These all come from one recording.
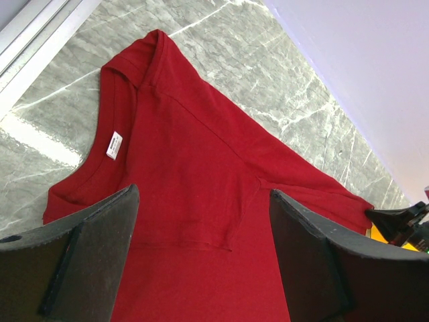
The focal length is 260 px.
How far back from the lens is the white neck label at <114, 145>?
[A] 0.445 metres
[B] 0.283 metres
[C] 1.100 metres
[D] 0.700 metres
B
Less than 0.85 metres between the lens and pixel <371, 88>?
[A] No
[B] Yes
B
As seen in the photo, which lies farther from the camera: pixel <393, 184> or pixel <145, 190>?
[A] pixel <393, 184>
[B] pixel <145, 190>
A
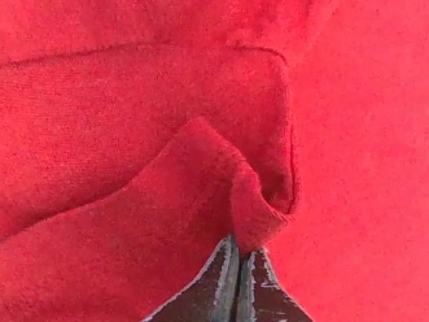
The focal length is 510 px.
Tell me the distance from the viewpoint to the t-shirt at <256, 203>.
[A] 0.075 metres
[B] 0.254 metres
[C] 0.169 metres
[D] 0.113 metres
C
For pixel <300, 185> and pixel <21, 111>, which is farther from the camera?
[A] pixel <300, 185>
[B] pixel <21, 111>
A
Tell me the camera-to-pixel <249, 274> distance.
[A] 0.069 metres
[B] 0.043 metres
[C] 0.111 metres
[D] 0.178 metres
C
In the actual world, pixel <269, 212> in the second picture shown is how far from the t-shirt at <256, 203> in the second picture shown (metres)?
0.006 metres
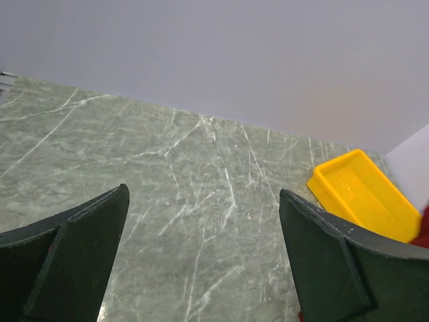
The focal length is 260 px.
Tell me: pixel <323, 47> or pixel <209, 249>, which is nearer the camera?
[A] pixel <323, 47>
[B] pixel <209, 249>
B
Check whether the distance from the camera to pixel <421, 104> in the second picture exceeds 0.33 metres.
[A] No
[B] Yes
A
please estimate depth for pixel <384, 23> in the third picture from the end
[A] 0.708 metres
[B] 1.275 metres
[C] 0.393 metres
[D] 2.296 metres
C
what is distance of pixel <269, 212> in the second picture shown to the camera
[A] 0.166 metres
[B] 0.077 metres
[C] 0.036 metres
A
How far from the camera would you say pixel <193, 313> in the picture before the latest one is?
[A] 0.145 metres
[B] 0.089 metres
B
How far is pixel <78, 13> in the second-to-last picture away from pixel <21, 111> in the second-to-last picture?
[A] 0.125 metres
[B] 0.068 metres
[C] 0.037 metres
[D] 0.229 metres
C
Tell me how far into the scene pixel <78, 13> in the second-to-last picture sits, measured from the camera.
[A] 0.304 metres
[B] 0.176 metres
B
